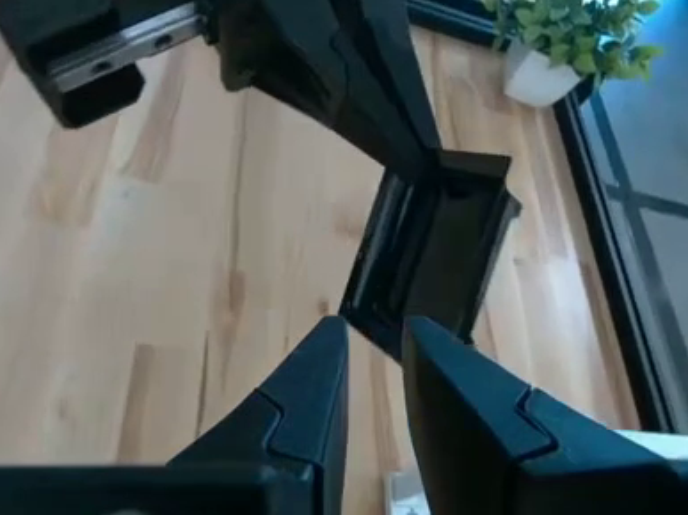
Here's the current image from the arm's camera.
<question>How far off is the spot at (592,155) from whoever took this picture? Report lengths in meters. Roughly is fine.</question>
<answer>Approximately 0.62 m.</answer>
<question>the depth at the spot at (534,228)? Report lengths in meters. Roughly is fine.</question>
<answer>Approximately 0.55 m.</answer>
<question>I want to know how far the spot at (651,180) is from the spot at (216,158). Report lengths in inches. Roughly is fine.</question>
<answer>Approximately 84 in.</answer>
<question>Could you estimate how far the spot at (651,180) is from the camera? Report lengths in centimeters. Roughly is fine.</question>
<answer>Approximately 218 cm.</answer>
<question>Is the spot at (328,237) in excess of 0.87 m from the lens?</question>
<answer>No.</answer>
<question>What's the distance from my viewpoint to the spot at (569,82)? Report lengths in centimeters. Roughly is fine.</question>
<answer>Approximately 60 cm.</answer>
